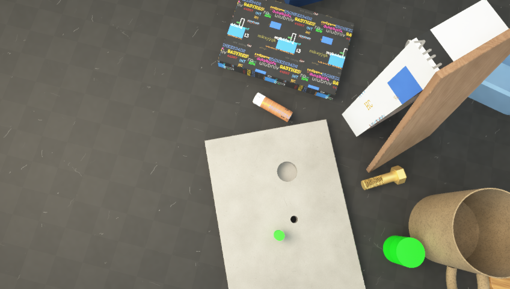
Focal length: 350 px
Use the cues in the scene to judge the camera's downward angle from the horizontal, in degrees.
79

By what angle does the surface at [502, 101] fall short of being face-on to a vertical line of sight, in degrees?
90

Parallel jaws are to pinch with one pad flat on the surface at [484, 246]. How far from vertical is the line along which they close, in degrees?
89

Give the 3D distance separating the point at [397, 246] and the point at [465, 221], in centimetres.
10

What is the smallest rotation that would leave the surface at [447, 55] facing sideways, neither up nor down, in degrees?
90

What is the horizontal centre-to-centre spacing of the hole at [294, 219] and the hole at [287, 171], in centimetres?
6

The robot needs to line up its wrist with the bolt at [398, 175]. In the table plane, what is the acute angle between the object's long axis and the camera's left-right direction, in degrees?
16

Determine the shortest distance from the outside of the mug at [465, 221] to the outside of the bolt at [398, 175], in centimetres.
3

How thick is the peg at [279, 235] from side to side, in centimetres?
1

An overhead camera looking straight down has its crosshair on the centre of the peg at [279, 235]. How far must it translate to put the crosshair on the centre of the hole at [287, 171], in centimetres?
7

